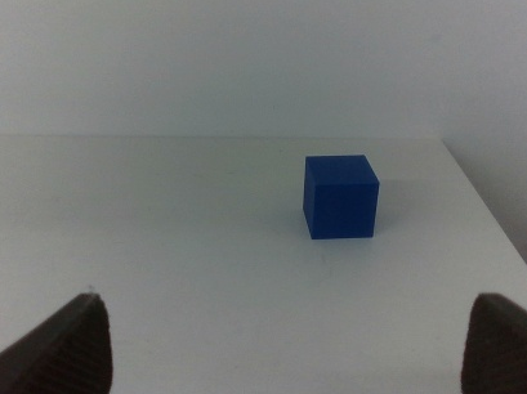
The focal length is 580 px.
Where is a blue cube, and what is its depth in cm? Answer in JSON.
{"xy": [342, 183], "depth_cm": 44.8}
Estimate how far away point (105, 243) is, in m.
0.46
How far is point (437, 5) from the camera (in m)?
0.59
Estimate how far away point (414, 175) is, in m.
0.58
